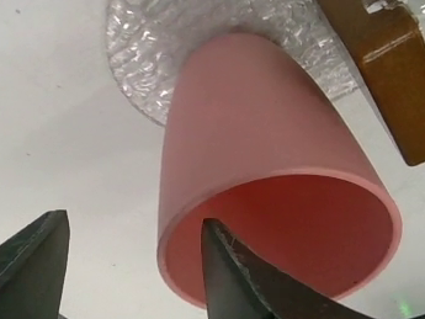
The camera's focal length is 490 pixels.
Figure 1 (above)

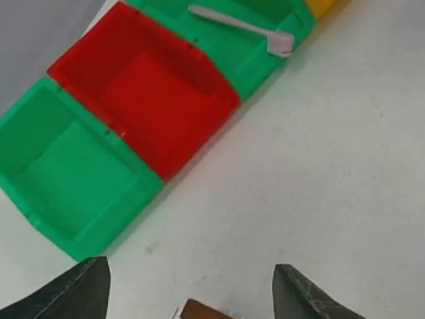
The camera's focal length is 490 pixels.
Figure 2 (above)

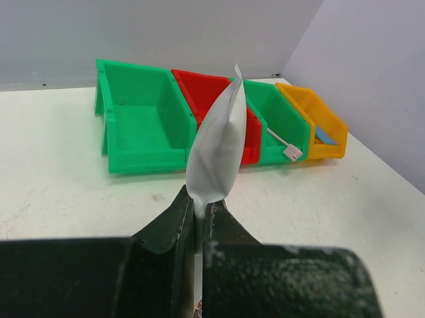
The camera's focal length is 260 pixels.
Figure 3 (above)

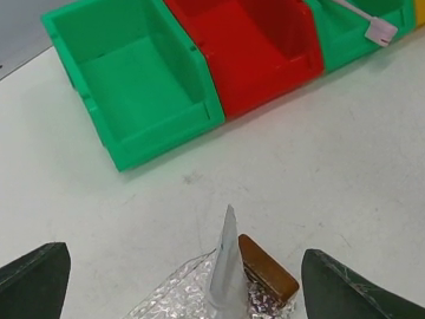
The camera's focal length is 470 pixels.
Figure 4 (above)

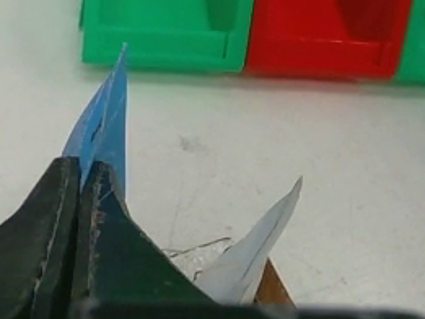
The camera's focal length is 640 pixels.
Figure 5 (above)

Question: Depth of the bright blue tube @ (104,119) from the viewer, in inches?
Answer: In this image, the depth of the bright blue tube @ (104,119) is roughly 5.8 inches.

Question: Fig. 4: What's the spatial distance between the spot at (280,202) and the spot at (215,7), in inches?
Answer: The spot at (215,7) lies at a distance from the spot at (280,202) of about 10.8 inches.

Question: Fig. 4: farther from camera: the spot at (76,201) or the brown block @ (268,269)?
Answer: Of the spot at (76,201) and the brown block @ (268,269), the one sitting further away is the spot at (76,201).

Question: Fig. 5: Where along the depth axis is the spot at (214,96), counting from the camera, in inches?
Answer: By my estimate, the spot at (214,96) is 19.5 inches from the camera.

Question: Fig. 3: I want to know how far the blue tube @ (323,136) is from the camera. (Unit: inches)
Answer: Measured from the camera, the blue tube @ (323,136) is 22.2 inches away.

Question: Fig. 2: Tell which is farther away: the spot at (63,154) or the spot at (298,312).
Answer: Between the spot at (63,154) and the spot at (298,312), the greater distance from the camera belongs to the spot at (63,154).

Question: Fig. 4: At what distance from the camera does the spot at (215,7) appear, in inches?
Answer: The z-distance from the camera to the spot at (215,7) is 23.4 inches.

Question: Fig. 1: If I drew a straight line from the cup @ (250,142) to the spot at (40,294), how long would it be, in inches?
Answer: The Euclidean distance from the cup @ (250,142) to the spot at (40,294) measures 3.0 inches.

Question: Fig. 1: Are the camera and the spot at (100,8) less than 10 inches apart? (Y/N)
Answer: Y

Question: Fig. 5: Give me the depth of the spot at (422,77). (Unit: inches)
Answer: The spot at (422,77) sits 20.6 inches from the camera.

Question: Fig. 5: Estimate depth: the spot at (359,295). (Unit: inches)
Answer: Relative to the camera, the spot at (359,295) sits at a depth of 17.5 inches.

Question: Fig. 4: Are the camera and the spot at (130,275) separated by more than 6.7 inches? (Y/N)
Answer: Y

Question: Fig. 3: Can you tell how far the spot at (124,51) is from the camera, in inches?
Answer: The spot at (124,51) sits 19.6 inches from the camera.

